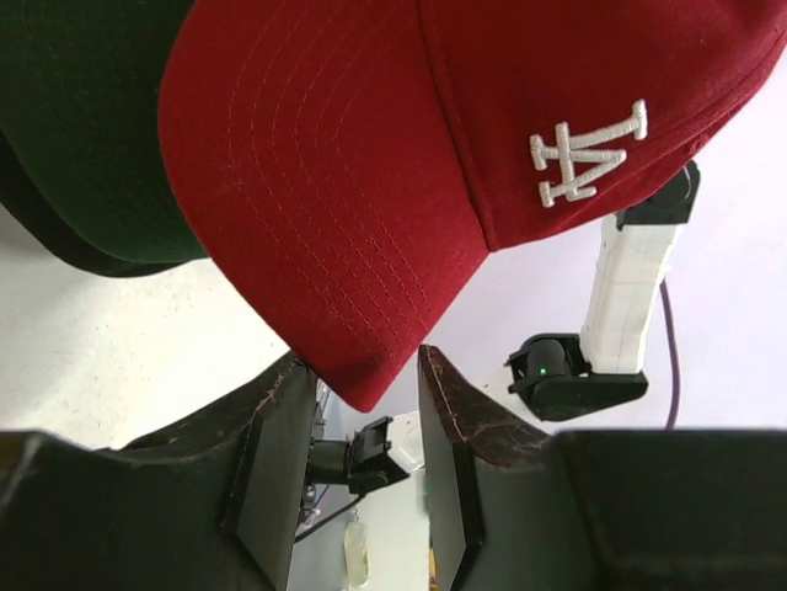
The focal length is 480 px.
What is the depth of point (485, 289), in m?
0.87
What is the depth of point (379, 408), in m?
1.02
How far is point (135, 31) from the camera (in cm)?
14.2
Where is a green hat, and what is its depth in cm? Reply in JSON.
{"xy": [83, 62], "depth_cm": 14.3}
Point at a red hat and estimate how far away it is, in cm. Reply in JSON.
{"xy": [359, 147], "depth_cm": 12.1}
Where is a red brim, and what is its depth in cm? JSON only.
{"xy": [315, 172], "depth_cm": 12.0}
